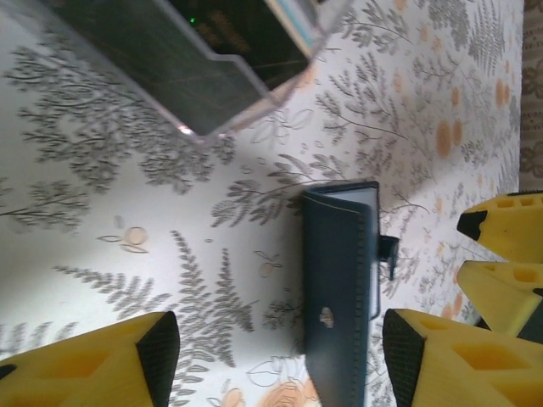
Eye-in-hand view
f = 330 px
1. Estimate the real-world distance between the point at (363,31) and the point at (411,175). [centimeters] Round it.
Close to 13 centimeters.
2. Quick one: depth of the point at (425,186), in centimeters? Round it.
The depth is 31 centimeters.
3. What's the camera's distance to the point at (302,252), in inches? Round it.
The point at (302,252) sits about 8 inches away.
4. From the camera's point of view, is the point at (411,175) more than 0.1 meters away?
yes
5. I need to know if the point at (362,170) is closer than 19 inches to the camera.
yes
